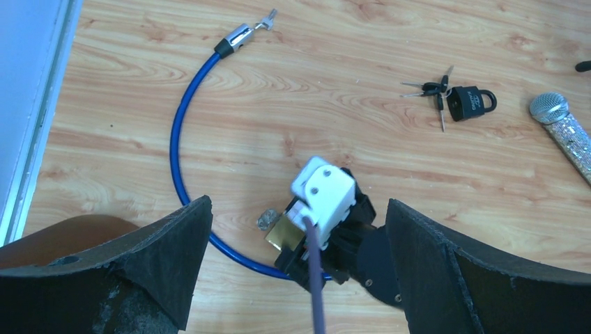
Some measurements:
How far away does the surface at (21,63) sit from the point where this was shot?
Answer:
The camera is separated from the surface at (21,63) by 38.7 centimetres.
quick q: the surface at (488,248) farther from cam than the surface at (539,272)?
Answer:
yes
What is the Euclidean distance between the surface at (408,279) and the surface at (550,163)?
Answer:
As the crow flies, the surface at (408,279) to the surface at (550,163) is 57.6 centimetres.
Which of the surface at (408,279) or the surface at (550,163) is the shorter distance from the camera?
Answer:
For the surface at (408,279) versus the surface at (550,163), closer to the camera is the surface at (408,279).
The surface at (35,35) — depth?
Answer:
The range from the camera to the surface at (35,35) is 39.9 centimetres.
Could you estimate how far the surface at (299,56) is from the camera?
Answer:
Seen from the camera, the surface at (299,56) lies at a depth of 48.0 centimetres.
